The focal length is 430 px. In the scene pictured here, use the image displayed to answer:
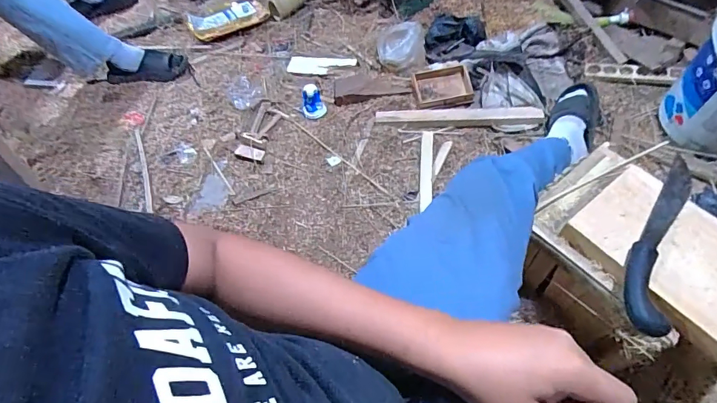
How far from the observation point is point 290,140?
4.022 feet

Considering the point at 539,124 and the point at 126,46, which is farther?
the point at 126,46

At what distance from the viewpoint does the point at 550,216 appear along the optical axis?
75.5cm

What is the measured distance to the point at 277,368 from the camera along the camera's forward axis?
0.876 ft

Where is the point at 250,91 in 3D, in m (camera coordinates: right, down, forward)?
(-0.331, -0.338, 1.327)

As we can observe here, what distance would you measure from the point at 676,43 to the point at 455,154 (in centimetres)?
83.8

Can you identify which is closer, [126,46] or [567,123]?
[567,123]

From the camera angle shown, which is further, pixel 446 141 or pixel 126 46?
pixel 126 46

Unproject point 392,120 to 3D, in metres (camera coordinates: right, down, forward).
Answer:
(0.096, -0.232, 1.244)

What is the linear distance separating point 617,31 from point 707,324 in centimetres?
119.8

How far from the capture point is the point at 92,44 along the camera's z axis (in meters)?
1.244

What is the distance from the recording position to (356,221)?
1.069m

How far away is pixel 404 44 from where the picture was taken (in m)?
1.342

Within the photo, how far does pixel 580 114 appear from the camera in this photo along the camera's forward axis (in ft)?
3.568

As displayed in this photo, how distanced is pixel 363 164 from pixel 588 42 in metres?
0.853

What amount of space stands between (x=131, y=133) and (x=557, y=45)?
1.285 metres

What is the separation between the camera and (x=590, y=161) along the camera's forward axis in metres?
0.829

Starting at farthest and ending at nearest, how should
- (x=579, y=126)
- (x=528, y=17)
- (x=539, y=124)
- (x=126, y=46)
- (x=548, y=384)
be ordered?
(x=528, y=17), (x=126, y=46), (x=539, y=124), (x=579, y=126), (x=548, y=384)

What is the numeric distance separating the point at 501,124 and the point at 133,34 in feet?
4.187

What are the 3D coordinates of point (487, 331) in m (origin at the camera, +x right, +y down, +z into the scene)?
(0.101, 0.101, 0.337)

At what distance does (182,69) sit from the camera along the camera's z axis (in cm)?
139.5

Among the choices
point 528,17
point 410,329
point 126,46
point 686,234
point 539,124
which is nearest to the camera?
point 410,329

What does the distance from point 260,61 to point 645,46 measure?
1.258 m
